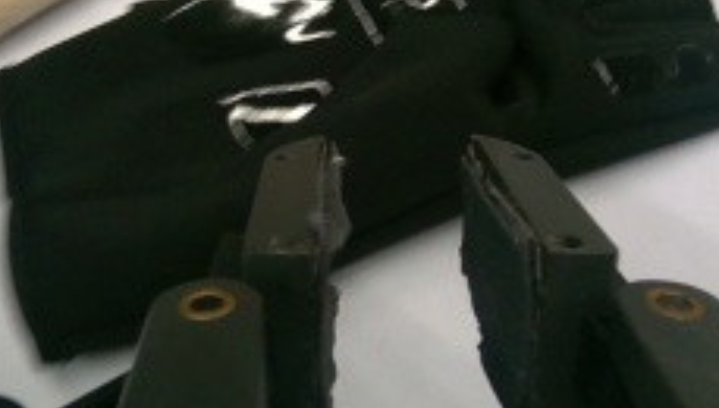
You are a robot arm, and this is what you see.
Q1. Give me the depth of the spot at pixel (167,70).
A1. 0.175 metres

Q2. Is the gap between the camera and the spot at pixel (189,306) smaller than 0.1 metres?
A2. Yes

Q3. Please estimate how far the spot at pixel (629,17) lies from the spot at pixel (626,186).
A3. 0.045 metres

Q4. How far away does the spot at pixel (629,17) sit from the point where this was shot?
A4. 0.175 metres

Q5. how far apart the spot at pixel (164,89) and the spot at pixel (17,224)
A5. 0.049 metres

